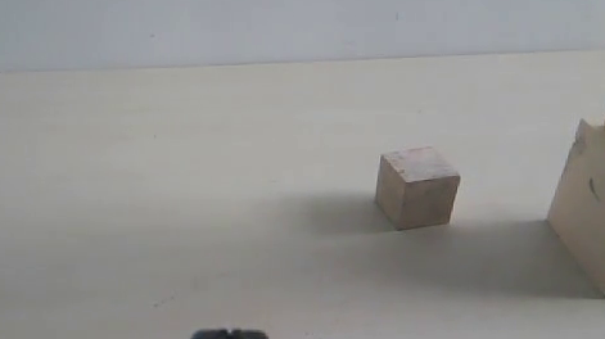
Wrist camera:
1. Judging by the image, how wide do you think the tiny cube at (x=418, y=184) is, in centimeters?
5.5 centimeters
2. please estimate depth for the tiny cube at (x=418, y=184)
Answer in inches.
16.4 inches
